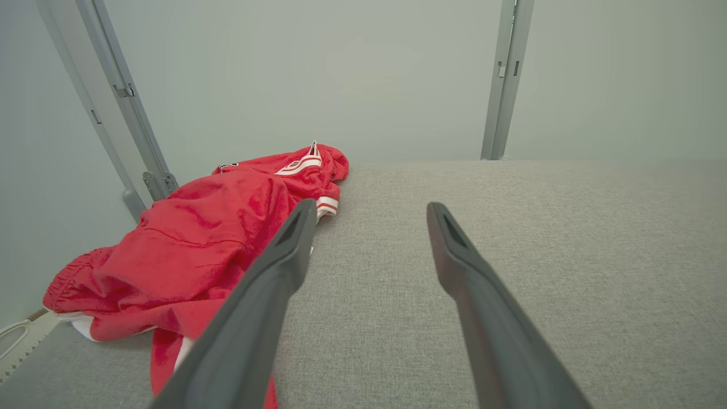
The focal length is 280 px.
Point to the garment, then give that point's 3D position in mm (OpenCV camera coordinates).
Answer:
[192, 256], at (-142, 50, 231)

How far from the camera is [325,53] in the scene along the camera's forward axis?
0.657 m

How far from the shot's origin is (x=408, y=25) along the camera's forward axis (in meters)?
0.621

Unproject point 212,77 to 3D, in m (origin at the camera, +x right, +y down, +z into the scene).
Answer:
(-0.380, -0.303, 0.695)

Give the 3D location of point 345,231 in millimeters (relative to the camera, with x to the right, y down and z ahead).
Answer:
(-19, 39, 315)

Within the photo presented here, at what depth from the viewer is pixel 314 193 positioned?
0.312 m

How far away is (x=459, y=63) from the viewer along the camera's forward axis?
656mm

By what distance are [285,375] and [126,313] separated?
133mm

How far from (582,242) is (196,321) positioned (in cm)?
34.6

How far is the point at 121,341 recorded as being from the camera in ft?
0.730

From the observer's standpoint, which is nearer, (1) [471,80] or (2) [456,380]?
(2) [456,380]

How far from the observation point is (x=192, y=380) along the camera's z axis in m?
0.050

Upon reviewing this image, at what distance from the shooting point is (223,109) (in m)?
0.735

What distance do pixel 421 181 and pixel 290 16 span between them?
508 millimetres

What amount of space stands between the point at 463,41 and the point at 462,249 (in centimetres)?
69.7

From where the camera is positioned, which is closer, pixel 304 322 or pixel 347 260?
pixel 304 322

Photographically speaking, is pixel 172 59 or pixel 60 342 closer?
pixel 60 342

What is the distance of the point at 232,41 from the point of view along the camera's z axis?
65.1cm
